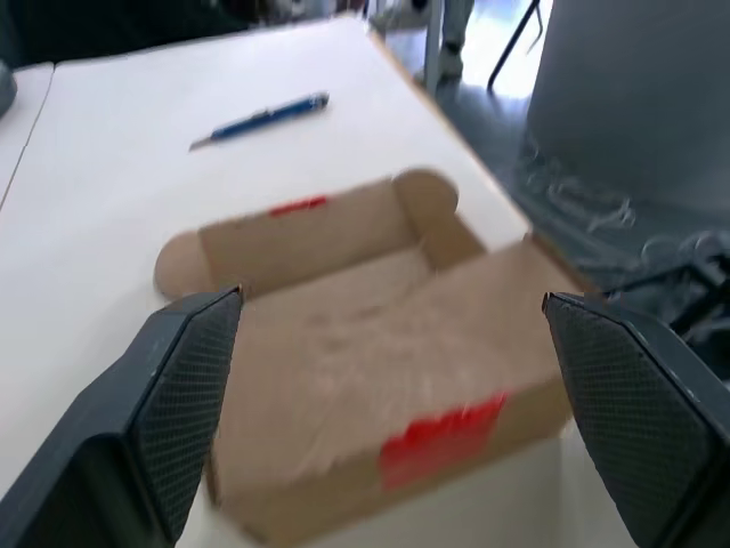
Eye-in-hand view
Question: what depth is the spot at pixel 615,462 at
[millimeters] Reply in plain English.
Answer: The spot at pixel 615,462 sits 75 millimetres from the camera.

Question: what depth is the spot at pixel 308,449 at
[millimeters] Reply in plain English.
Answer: The spot at pixel 308,449 sits 150 millimetres from the camera.

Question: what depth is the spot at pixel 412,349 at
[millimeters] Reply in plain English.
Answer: The spot at pixel 412,349 sits 177 millimetres from the camera.

